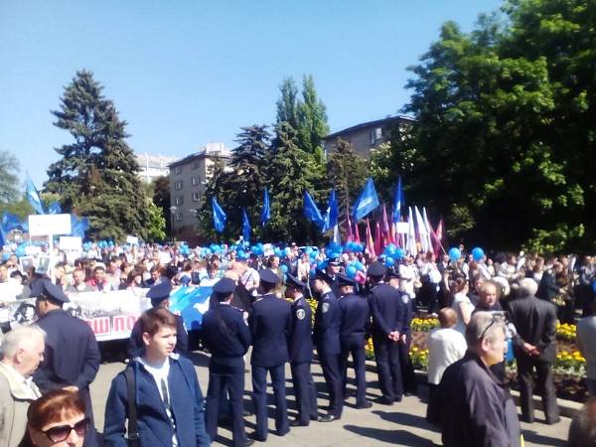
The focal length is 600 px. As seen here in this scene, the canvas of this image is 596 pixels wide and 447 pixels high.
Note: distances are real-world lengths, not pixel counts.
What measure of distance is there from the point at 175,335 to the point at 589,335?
13.8ft

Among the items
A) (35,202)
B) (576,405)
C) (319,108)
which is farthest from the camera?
(319,108)

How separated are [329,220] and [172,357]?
1981 cm

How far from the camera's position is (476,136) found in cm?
2664

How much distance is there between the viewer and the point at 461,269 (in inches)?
657

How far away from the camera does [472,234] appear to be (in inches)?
1212

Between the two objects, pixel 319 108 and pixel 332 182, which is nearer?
pixel 332 182

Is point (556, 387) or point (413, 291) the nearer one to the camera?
point (556, 387)

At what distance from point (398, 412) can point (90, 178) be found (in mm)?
44939

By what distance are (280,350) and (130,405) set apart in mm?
3810

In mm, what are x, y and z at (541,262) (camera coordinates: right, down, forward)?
(6094, 981, 14898)

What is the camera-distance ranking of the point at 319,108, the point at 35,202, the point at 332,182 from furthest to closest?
the point at 319,108 > the point at 332,182 > the point at 35,202

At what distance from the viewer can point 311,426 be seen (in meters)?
7.72

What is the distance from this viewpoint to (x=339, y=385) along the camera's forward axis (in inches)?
314

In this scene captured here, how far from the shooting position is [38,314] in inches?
222

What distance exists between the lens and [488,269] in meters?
16.5

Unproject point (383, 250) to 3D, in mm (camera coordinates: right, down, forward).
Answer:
(3117, 991, 21625)

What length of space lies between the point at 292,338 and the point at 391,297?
179 cm

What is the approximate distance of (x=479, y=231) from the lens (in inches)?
1196

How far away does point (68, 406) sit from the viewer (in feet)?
9.20

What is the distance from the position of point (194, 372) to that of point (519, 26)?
27.6 m

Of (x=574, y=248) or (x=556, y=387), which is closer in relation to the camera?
(x=556, y=387)

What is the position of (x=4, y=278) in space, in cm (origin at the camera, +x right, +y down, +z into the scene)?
(-614, 115, 1247)
